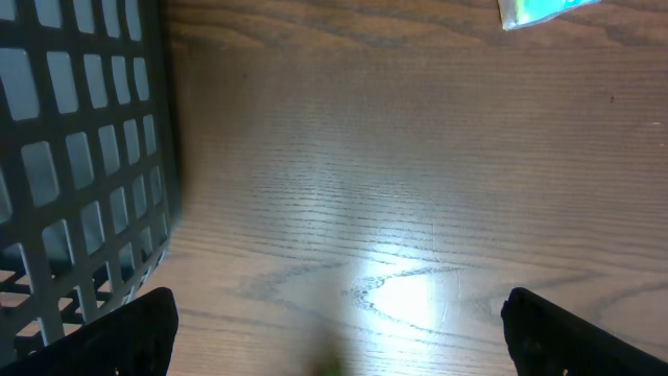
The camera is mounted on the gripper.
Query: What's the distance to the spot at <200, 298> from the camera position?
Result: approx. 13.0 in
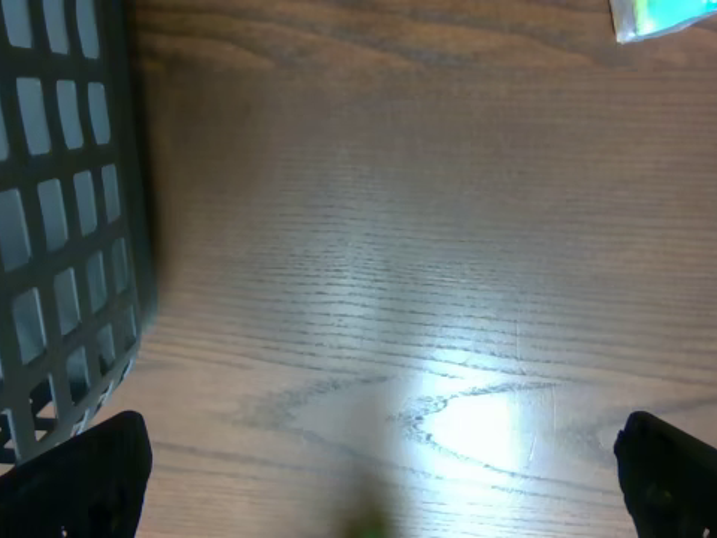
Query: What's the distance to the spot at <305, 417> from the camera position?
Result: approx. 12.6 in
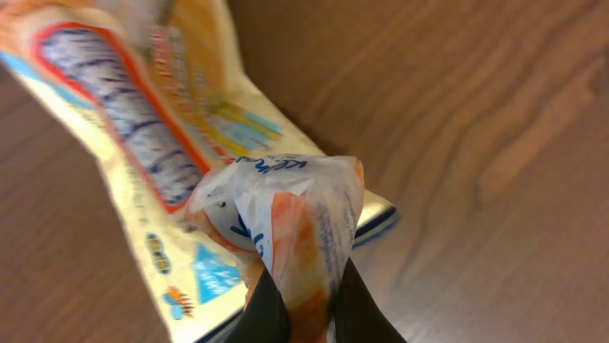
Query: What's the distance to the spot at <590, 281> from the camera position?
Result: approx. 7.7 in
